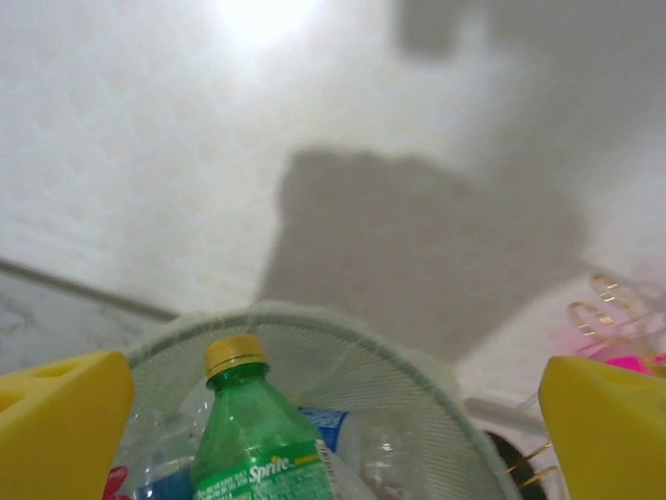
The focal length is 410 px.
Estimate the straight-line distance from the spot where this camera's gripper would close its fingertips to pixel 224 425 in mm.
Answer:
110

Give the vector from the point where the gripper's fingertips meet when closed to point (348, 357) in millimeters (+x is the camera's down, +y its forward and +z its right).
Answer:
(47, 190, 11)

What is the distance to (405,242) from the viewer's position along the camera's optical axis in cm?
47.4

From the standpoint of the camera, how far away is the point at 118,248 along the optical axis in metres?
0.503

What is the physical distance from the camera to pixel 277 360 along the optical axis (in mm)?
283

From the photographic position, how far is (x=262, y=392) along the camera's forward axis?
196mm

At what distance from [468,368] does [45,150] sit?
0.617 m

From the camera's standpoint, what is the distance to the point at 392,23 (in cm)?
33.1

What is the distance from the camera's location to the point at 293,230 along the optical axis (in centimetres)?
47.0

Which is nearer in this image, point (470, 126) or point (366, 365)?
point (366, 365)

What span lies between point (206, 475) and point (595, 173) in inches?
17.05

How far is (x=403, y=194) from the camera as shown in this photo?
0.433m

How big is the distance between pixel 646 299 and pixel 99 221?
26.97 inches

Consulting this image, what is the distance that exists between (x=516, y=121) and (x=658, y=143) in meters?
0.140

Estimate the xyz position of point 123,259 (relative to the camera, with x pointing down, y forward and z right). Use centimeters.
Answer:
(1.5, 51.4, -26.4)

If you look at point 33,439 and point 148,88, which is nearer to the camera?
point 33,439

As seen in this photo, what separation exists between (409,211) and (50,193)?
1.323 ft

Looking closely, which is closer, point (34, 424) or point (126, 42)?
point (34, 424)

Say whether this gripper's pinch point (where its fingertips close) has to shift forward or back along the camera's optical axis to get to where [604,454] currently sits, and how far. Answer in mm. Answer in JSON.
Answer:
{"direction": "back", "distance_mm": 22}

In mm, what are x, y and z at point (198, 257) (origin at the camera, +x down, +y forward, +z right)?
(12, 505, -165)

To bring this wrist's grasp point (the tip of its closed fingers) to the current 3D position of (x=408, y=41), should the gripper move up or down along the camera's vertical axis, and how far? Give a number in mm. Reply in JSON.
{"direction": "up", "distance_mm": 203}

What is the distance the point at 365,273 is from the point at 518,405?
0.398 m

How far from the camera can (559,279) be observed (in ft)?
1.641

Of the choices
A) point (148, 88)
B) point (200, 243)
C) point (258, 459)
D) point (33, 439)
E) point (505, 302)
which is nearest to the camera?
point (33, 439)

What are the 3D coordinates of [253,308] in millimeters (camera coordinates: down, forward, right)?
(39, 261, -50)

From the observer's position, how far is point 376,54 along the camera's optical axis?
347 mm

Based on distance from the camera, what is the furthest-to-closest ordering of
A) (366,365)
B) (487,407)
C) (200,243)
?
(487,407) > (200,243) > (366,365)
